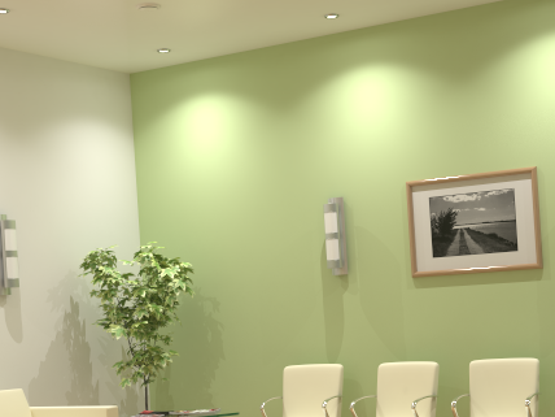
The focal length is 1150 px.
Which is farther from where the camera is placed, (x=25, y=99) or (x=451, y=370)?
(x=25, y=99)

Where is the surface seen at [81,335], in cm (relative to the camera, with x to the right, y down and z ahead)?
(-153, 99, 901)

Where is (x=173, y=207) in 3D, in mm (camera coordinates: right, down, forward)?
(-853, -6, 9532)

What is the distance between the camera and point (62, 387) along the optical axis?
28.8 feet

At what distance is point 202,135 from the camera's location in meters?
9.39

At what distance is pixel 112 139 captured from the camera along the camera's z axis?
376 inches

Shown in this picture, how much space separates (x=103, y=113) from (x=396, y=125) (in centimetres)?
252

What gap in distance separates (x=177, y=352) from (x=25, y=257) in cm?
158

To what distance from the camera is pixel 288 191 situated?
8.93 meters

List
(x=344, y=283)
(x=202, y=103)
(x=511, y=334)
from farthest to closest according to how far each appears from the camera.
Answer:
(x=202, y=103)
(x=344, y=283)
(x=511, y=334)

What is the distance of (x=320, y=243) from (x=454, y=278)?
1.14 m

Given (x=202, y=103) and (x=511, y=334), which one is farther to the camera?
(x=202, y=103)

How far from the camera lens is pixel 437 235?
27.0ft

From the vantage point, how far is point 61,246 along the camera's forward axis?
893cm

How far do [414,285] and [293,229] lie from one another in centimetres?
112

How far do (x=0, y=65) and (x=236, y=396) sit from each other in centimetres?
309

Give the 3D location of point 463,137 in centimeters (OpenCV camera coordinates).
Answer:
(132, -50, 814)

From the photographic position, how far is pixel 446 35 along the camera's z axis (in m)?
8.24

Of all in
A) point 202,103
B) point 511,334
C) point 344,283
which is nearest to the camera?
point 511,334

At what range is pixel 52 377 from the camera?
8699mm

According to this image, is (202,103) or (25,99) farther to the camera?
(202,103)

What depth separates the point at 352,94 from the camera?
28.4 ft

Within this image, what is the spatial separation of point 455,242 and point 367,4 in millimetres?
1761
